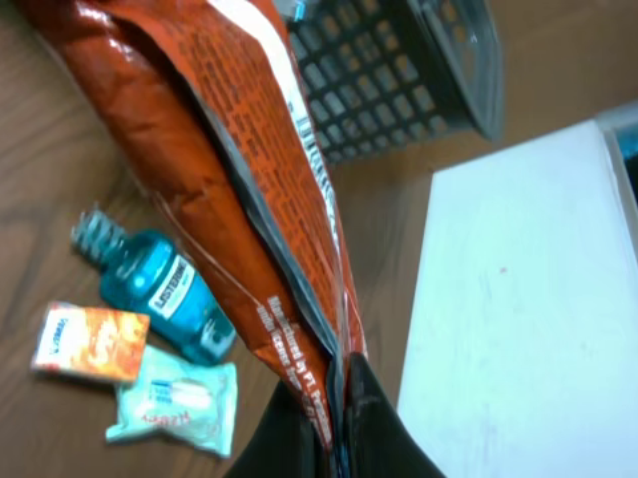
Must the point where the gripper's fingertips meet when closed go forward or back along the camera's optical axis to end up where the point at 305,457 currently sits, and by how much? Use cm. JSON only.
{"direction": "back", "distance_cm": 3.4}

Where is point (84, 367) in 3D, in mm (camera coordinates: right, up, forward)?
(-172, -94, 313)

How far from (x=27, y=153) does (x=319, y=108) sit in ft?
0.936

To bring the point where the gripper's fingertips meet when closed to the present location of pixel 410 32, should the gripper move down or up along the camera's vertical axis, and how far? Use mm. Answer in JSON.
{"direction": "up", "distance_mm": 218}

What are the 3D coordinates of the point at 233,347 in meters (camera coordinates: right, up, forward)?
(-0.093, -0.118, 0.469)

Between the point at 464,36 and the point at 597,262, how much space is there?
0.413 metres

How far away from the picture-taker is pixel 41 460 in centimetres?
31.2

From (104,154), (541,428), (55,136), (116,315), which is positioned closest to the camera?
(116,315)

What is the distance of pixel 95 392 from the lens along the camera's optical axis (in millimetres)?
350

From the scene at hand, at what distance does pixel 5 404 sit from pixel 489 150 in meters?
0.984

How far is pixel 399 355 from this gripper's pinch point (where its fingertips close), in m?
0.669

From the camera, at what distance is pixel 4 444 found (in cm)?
29.8

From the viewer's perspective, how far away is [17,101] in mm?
354

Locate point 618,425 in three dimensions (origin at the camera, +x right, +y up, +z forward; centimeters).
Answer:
(36.9, -23.0, 52.8)

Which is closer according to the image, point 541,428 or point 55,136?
point 55,136

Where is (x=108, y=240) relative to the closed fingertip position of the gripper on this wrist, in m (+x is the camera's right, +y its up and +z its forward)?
(-0.175, 0.033, 0.263)

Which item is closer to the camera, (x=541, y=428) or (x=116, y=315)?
(x=116, y=315)

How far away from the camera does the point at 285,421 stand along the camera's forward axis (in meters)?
0.068

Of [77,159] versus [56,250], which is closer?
[56,250]

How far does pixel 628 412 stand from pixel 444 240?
0.429 meters

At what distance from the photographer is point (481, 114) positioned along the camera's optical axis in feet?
1.382

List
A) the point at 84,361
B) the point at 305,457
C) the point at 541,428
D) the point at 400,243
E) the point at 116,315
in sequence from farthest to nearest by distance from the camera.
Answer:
the point at 400,243, the point at 541,428, the point at 116,315, the point at 84,361, the point at 305,457

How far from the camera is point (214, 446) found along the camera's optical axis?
1.298 ft

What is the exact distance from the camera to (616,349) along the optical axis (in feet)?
1.933

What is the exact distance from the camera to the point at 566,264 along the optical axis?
712 mm

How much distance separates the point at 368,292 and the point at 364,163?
24.2 centimetres

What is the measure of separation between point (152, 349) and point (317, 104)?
0.304 m
